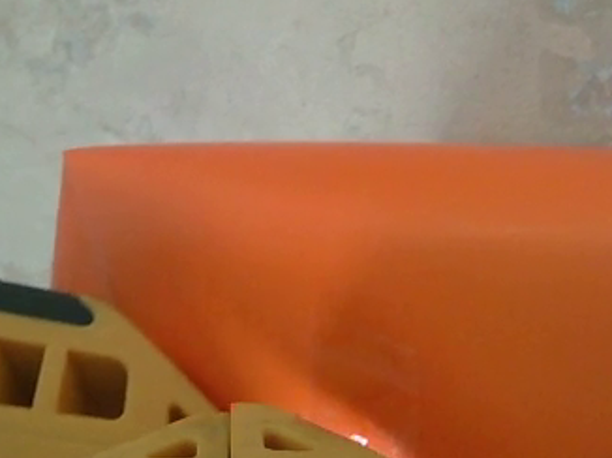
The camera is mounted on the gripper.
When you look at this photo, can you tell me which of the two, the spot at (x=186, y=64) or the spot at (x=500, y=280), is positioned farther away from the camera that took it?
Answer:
The spot at (x=186, y=64).
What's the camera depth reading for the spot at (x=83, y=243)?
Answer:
Approximately 0.152 m.
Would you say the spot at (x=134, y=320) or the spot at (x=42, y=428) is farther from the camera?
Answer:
The spot at (x=134, y=320).
